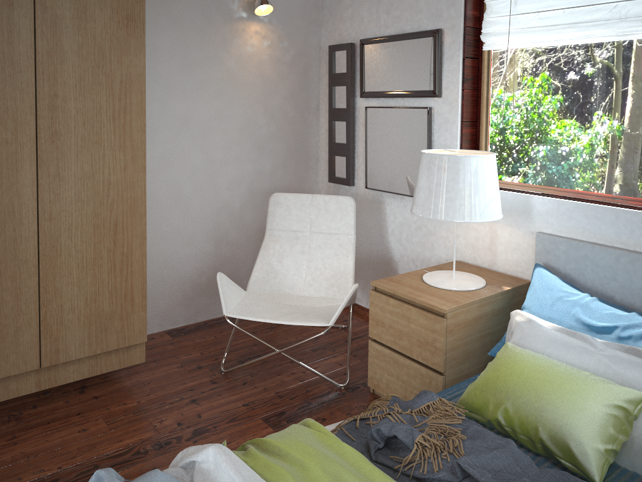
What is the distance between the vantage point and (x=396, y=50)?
2990 millimetres

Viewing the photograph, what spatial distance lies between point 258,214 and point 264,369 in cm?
104

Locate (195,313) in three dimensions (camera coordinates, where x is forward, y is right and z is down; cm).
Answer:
(341, -75, 42)

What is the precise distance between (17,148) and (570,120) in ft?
7.71

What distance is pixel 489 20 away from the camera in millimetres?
2642

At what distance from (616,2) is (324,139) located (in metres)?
1.95

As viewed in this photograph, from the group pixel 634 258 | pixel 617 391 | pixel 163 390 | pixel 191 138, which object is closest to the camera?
pixel 617 391

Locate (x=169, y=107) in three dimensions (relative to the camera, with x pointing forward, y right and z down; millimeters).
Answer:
(3026, -856, -747)

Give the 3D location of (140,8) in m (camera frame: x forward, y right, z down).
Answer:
(2.24, -0.78, -0.99)

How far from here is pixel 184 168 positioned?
10.4 feet

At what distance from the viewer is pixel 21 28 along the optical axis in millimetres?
1998

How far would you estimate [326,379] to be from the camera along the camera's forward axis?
269 cm

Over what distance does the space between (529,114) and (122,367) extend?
2226mm

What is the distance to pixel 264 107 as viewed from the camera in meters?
3.40

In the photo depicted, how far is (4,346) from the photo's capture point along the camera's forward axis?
224cm

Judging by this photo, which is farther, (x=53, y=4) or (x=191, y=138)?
(x=191, y=138)

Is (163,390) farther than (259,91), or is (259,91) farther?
(259,91)

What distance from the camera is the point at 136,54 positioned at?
228 centimetres

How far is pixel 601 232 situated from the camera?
91.1 inches

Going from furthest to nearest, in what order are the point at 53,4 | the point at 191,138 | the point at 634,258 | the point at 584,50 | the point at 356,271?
the point at 356,271 > the point at 191,138 > the point at 584,50 > the point at 634,258 > the point at 53,4

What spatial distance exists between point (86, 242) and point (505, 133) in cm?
203

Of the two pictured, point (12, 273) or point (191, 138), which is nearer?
point (12, 273)

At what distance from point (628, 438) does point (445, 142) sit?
162 cm
